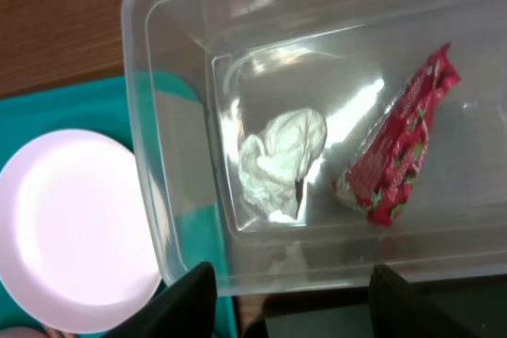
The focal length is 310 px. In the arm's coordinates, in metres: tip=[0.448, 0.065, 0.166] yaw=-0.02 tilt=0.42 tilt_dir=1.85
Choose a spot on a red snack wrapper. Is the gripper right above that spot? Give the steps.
Red snack wrapper: pixel (374, 184)
Going straight down, the gripper lands at: (316, 203)
Error right in the picture ≈ 0.042 m
Error up in the picture ≈ 0.020 m
Picture right, in the arm's axes = (cos(yaw), sin(yaw)) = (cos(-0.02), sin(-0.02)) = (1.000, -0.020)
Picture up, in the arm's axes = (-sin(yaw), cos(yaw)) = (0.020, 1.000)
Move = error right × picture right + error up × picture up = 0.042 × (1.000, -0.020) + 0.020 × (0.020, 1.000) = (0.042, 0.019) m
Target = tip + move = (0.448, 0.065) + (0.042, 0.019) = (0.490, 0.084) m
Length of the move = √(0.042² + 0.019²) = 0.046 m
Lined up (within 0.02 m)? 0.046 ≥ 0.02, so no
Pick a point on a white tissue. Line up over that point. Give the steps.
White tissue: pixel (280, 151)
Going straight down, the gripper lands at: (316, 203)
Error right in the picture ≈ -0.025 m
Error up in the picture ≈ 0.043 m
Picture right, in the arm's axes = (cos(yaw), sin(yaw)) = (cos(-0.02), sin(-0.02)) = (1.000, -0.020)
Picture up, in the arm's axes = (-sin(yaw), cos(yaw)) = (0.020, 1.000)
Move = error right × picture right + error up × picture up = -0.025 × (1.000, -0.020) + 0.043 × (0.020, 1.000) = (-0.024, 0.043) m
Target = tip + move = (0.448, 0.065) + (-0.024, 0.043) = (0.424, 0.108) m
Length of the move = √((-0.024)² + 0.043²) = 0.049 m
Lined up before moving (within 0.02 m)? 0.049 ≥ 0.02, so no
